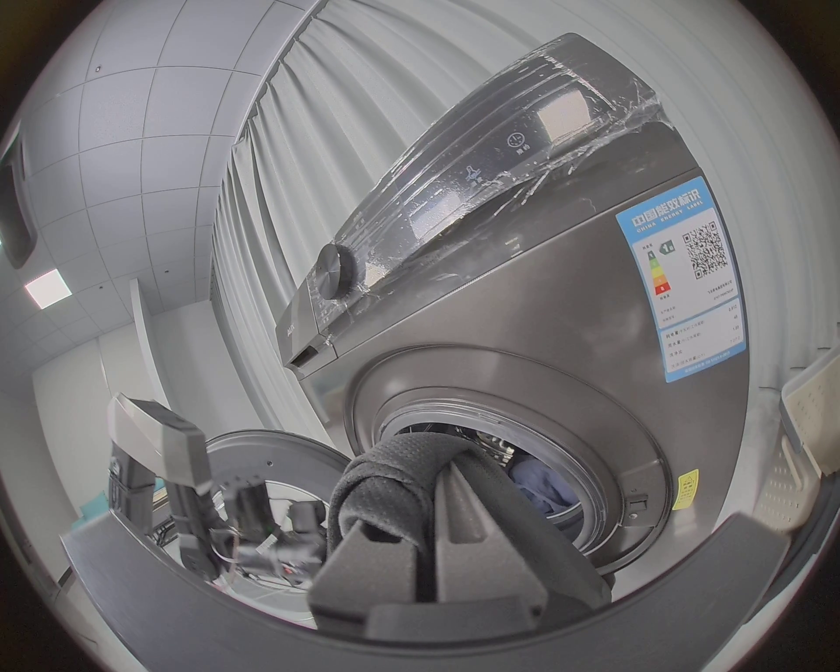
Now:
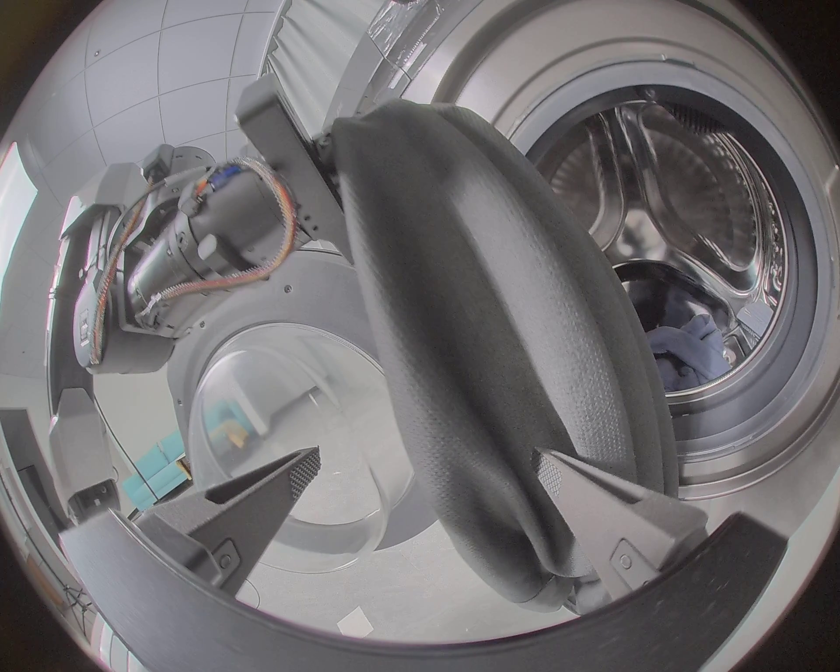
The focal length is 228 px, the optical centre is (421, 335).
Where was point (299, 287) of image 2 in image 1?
[276, 458]
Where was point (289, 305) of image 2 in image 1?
[270, 468]
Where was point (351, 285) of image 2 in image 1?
[309, 459]
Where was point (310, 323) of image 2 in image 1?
[284, 479]
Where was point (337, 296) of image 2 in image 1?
[300, 465]
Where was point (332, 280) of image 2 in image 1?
[296, 455]
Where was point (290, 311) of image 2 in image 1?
[270, 471]
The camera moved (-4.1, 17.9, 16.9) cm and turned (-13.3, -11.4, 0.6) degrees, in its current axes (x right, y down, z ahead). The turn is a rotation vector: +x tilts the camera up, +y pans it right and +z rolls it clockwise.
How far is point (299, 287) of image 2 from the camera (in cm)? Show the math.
In image 1: (276, 458)
Lens distortion: too large to triangulate
Depth by eye ~ 22.7 cm
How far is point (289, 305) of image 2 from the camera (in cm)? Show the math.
In image 1: (270, 468)
Lens distortion: too large to triangulate
Depth by eye ~ 22.7 cm
